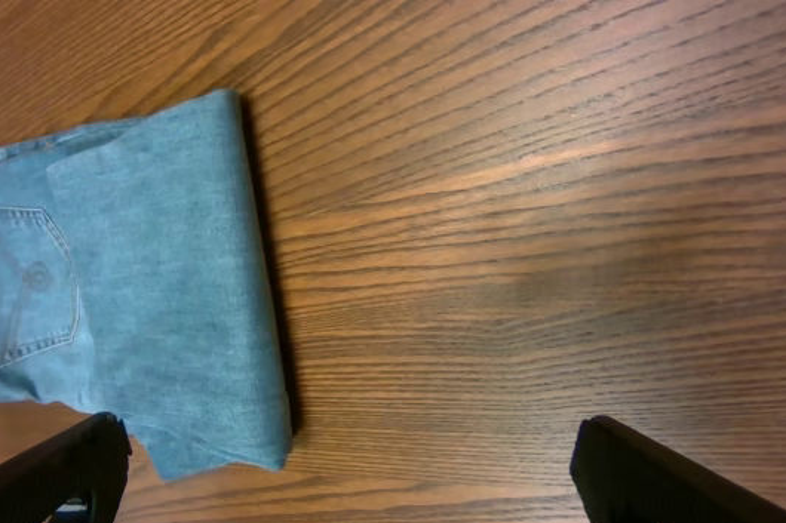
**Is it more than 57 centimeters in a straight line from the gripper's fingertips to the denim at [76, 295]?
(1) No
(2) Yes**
1

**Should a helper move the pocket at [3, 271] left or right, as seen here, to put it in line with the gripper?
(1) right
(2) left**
1

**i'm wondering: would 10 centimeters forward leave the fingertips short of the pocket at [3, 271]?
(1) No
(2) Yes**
2

